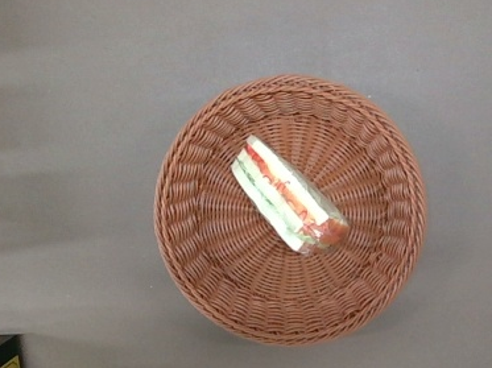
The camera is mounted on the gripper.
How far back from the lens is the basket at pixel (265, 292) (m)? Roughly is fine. 0.61 metres.
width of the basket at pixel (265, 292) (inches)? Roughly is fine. 11 inches.
